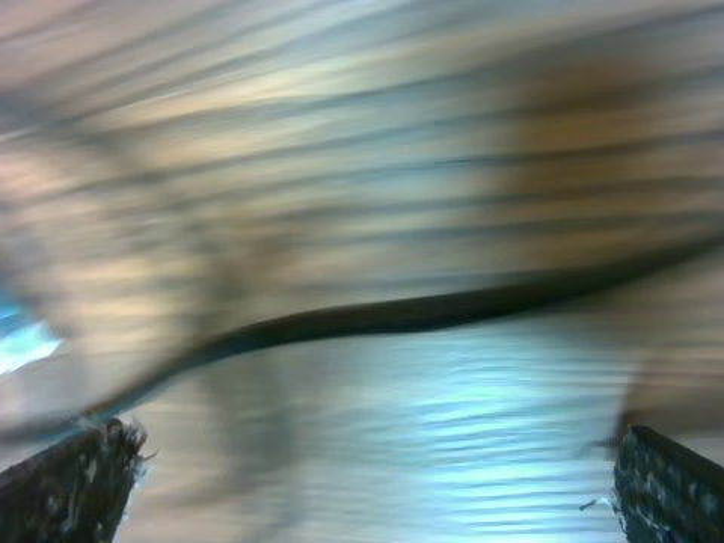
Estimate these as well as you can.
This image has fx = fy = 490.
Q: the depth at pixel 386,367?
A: approximately 10.7 centimeters
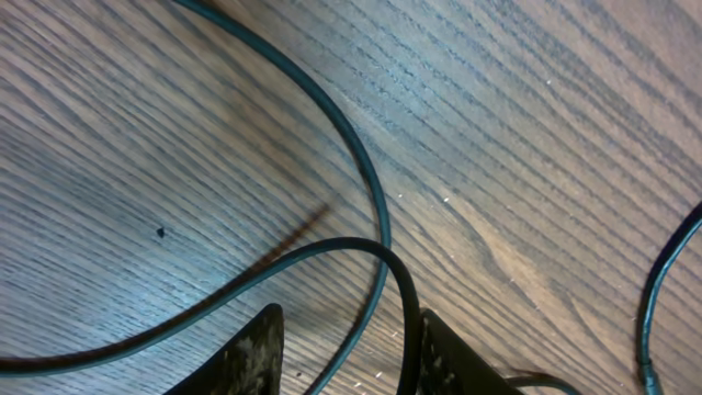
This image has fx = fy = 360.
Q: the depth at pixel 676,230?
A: approximately 17.1 centimeters
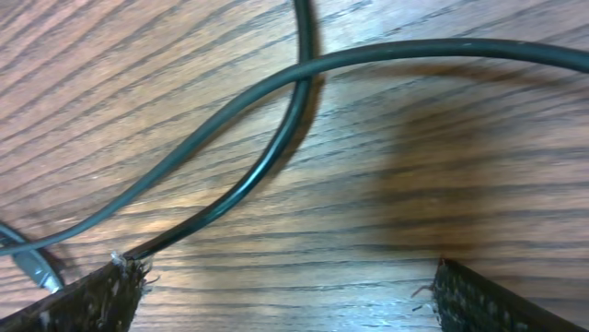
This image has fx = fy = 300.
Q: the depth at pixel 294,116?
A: approximately 9.7 centimeters
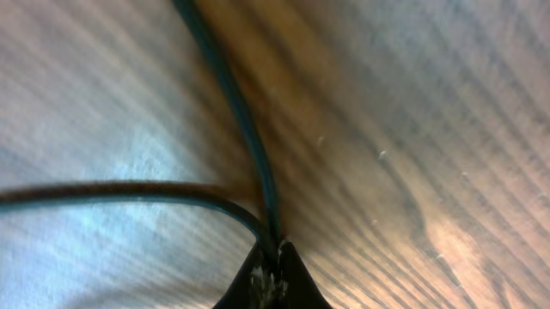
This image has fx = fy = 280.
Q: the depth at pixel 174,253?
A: approximately 9.3 centimeters
